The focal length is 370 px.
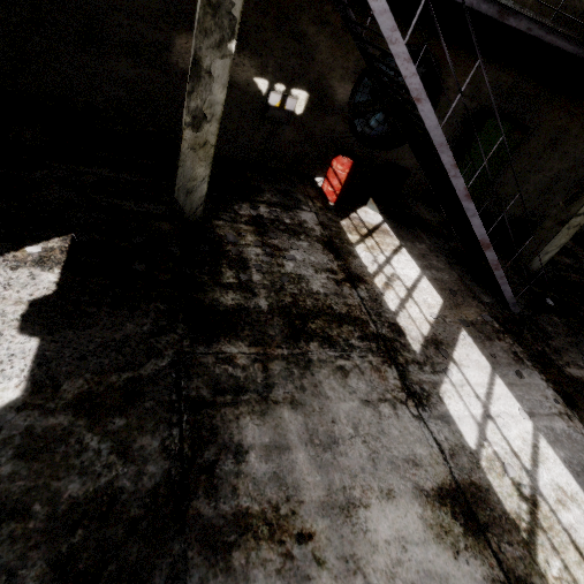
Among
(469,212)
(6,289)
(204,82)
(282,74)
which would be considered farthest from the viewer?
(282,74)

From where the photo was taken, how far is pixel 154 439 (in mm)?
3280

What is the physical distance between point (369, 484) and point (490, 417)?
2.23 meters

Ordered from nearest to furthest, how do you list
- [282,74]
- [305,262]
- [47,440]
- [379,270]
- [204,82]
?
[47,440] < [204,82] < [305,262] < [379,270] < [282,74]

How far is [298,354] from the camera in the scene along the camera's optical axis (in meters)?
4.63

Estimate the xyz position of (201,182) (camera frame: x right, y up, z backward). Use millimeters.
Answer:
(-1384, 1653, -5522)

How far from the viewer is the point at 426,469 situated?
13.2 ft

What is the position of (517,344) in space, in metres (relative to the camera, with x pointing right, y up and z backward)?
(3.83, -0.90, -6.45)

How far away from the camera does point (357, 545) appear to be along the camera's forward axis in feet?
10.5

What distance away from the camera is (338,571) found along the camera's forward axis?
3.01 meters

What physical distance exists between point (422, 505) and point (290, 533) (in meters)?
1.42

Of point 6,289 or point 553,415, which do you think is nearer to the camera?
point 6,289

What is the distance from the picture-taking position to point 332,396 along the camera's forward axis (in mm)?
4307

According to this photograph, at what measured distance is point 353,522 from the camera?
334 centimetres

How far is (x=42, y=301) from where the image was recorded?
12.9 feet

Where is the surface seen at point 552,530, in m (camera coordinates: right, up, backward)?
(2.72, -2.50, -3.98)

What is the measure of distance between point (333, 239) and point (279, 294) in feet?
7.45

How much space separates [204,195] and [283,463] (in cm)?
402

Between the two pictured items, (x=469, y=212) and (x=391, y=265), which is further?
(x=391, y=265)

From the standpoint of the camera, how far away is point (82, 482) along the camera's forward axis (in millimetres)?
2851

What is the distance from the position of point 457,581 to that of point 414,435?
1.33 metres

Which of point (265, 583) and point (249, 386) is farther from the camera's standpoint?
point (249, 386)

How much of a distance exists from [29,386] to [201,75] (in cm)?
405
